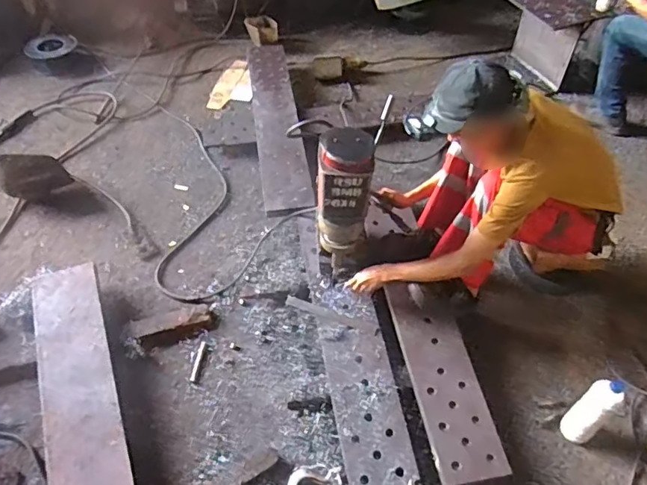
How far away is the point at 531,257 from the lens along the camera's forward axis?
1.838m

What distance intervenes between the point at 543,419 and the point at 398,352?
0.493 meters

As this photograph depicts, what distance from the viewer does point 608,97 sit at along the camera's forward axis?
8.297 feet

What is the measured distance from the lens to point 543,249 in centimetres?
177.5

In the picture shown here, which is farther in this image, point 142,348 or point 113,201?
point 113,201

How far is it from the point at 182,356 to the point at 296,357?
1.258 ft

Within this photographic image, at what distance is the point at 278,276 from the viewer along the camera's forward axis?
76.10 inches

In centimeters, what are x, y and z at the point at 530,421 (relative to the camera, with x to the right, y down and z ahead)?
(65.1, 56.3, 160.6)

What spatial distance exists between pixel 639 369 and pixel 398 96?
5.544ft

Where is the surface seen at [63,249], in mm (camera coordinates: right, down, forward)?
(-1027, 28, 2069)

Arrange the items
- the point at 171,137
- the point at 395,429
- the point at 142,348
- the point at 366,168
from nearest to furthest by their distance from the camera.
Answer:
the point at 366,168
the point at 395,429
the point at 142,348
the point at 171,137

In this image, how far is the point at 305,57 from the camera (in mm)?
2761

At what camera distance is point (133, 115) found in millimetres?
2627

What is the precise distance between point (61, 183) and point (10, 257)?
365 mm

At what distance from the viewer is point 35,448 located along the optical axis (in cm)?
156.1

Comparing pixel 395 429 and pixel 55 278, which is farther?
pixel 55 278

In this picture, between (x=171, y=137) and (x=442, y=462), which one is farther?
(x=171, y=137)

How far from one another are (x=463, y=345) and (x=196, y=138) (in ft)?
5.189

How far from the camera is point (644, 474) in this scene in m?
1.567

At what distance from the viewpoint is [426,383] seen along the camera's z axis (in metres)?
1.602

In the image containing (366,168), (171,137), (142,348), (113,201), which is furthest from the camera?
(171,137)

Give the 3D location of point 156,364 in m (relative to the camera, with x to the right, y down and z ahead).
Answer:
(-0.546, 0.399, 1.707)

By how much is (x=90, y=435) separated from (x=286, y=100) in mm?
1671
